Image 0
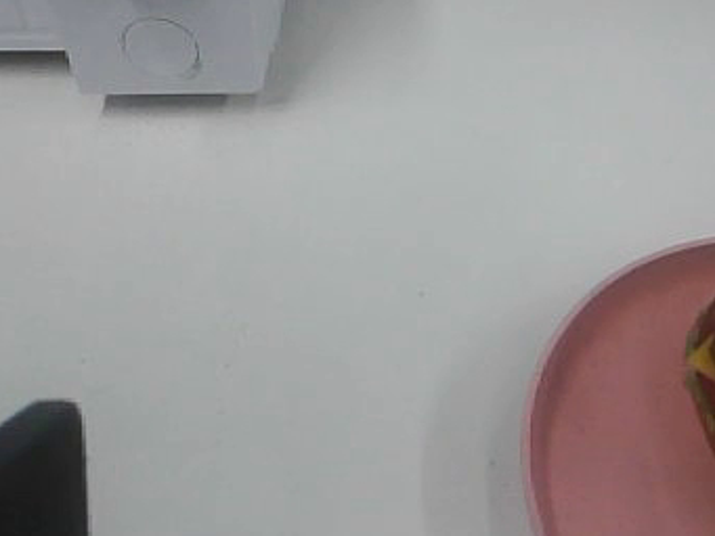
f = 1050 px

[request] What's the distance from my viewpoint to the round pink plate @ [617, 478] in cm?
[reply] 37.8
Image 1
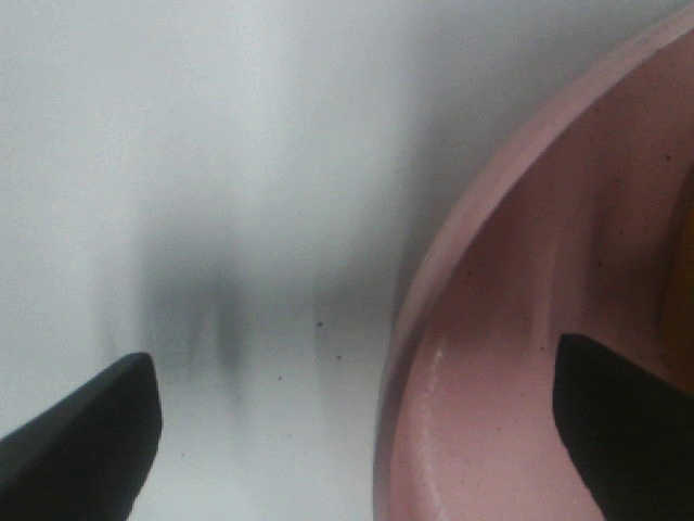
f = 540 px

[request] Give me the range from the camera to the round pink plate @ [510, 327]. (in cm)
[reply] 13.1
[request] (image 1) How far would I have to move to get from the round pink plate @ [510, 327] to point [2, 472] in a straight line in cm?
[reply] 10.4
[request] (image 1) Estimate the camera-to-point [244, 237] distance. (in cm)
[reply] 12.8
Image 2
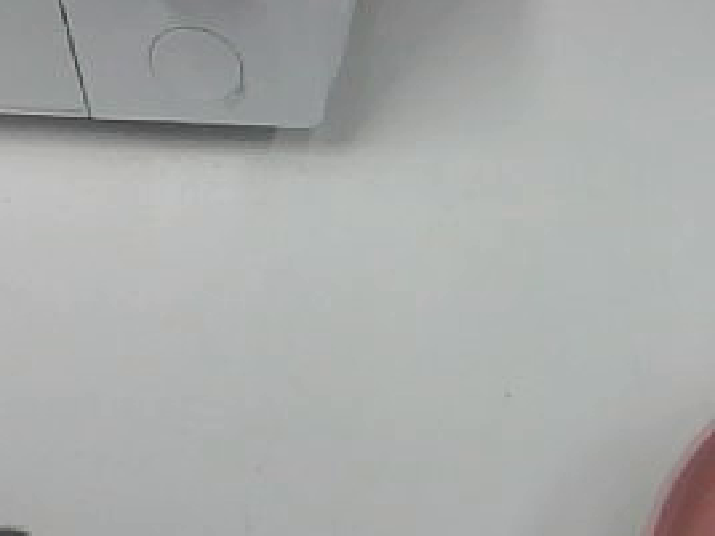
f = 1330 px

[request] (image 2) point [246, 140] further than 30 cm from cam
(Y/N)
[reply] Y
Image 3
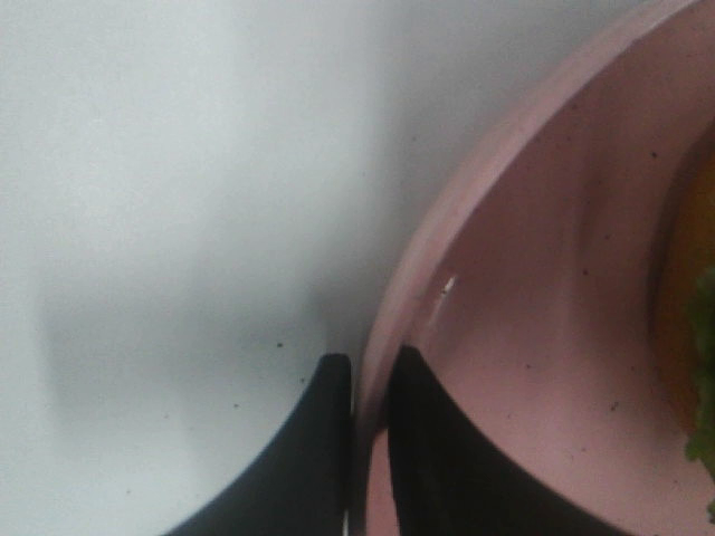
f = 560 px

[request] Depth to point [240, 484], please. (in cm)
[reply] 7.0
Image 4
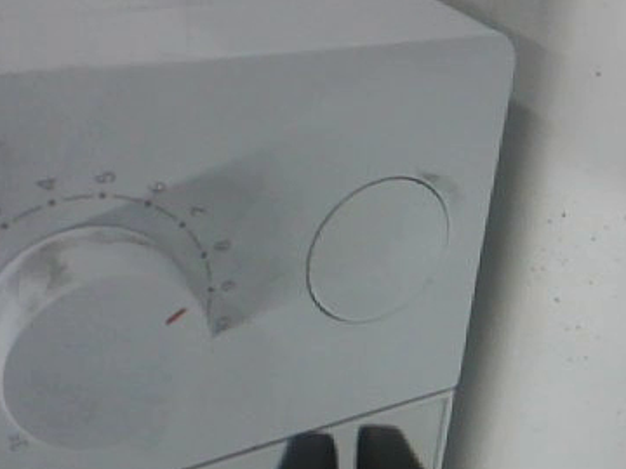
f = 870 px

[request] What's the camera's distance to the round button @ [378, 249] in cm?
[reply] 18.5
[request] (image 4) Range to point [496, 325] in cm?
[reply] 22.0
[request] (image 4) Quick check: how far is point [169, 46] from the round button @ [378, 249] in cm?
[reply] 6.0
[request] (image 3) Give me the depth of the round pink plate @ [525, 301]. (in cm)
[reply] 12.0
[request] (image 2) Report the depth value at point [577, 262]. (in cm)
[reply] 49.2
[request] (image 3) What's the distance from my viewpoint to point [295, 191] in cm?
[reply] 11.3
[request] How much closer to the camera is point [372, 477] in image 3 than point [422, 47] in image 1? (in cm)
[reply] 2.2
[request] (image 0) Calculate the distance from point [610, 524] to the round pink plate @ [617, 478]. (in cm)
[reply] 1.8
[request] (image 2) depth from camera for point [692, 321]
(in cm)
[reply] 46.8
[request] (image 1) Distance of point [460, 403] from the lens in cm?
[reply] 13.5
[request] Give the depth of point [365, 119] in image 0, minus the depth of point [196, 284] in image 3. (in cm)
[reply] 41.1
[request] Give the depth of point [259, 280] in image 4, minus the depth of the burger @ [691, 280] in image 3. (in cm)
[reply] 5.6
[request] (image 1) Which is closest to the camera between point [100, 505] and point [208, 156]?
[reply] point [100, 505]
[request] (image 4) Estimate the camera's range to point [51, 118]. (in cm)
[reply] 14.4
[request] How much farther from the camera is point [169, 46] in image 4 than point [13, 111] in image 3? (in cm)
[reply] 5.8
